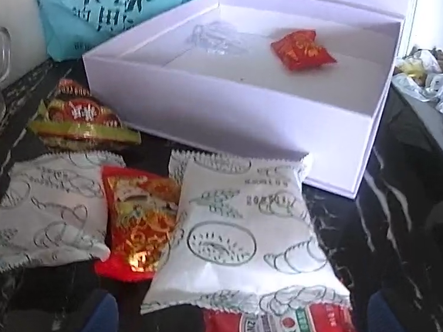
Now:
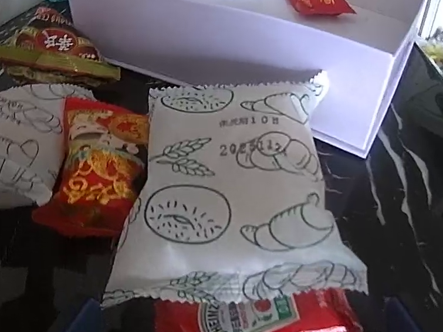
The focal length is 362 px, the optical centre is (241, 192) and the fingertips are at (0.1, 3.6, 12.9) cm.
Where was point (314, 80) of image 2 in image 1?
[304, 161]
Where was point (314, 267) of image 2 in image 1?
[312, 290]
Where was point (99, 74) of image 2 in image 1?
[123, 139]
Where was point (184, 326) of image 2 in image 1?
out of view
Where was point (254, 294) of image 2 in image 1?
[268, 308]
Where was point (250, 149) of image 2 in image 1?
[269, 201]
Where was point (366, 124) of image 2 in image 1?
[353, 172]
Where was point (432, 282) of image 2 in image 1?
[416, 291]
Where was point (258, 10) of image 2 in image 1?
[253, 77]
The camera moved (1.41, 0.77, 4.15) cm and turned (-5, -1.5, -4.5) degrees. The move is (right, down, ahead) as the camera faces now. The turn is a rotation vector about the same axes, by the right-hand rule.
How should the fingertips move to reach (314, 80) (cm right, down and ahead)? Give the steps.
In image 1: (304, 161)
Lens distortion: too large to triangulate
Estimated depth ~ 15.8 cm
Right of the camera ~ 3.4 cm
Down from the camera ~ -5.2 cm
From the fingertips = (right, down, depth) - fingertips = (3.4, -5.2, 15.8) - (0.1, 3.6, 12.9) = (3.3, -8.8, 2.9) cm
Between the fingers? no
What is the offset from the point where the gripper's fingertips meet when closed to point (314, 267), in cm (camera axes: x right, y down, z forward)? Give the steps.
In image 1: (312, 290)
Lens distortion: too large to triangulate
Estimated depth ~ 11.0 cm
Right of the camera = (x - centre x) * depth / focal length = (314 - 241) * 11.0 / 362 = 2.2 cm
Down from the camera = (y - centre y) * depth / focal length = (267 - 192) * 11.0 / 362 = 2.3 cm
From the fingertips = (right, down, depth) - fingertips = (2.2, 2.3, 11.0) - (0.1, 3.6, 12.9) = (2.1, -1.3, -1.9) cm
Between the fingers? maybe
